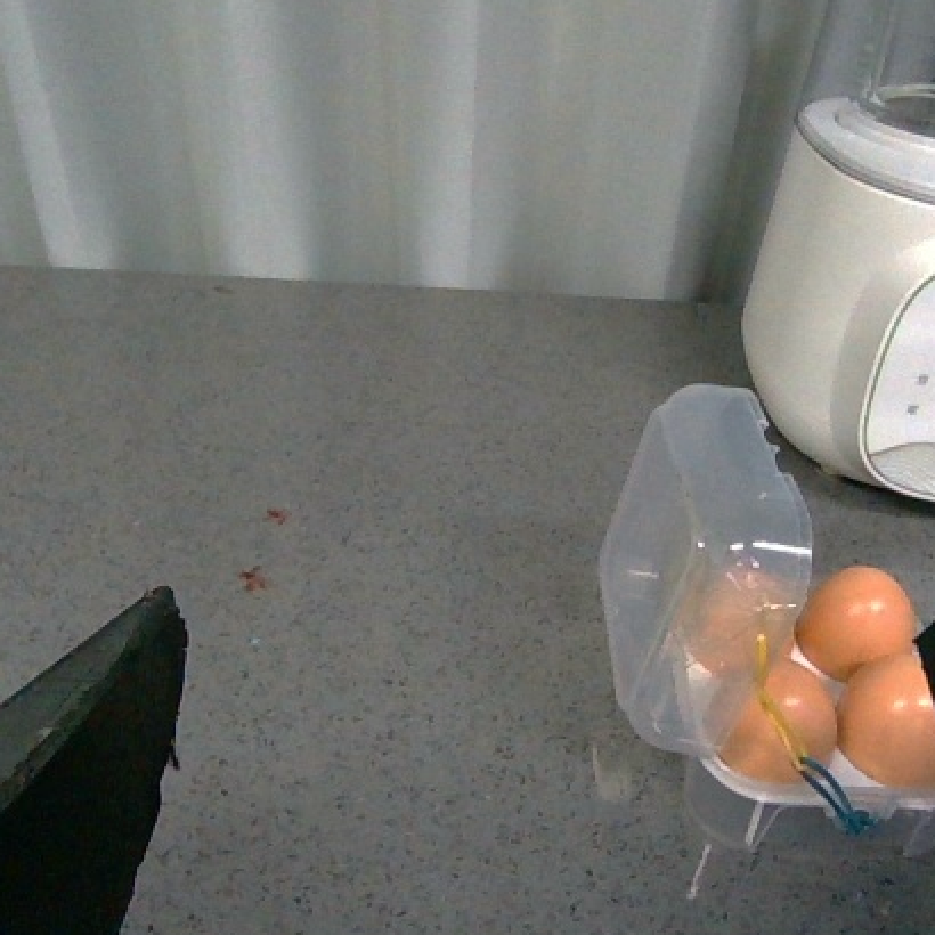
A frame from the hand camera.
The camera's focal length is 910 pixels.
Prompt: Which way should the box at [710, 541] be pushed to move it toward the nearest side edge of the photo, left or right?
A: left B: right
Response: B: right

Prompt: Which side of the photo is the egg at [856, 621] on, left or right?
A: right B: left
Response: A: right

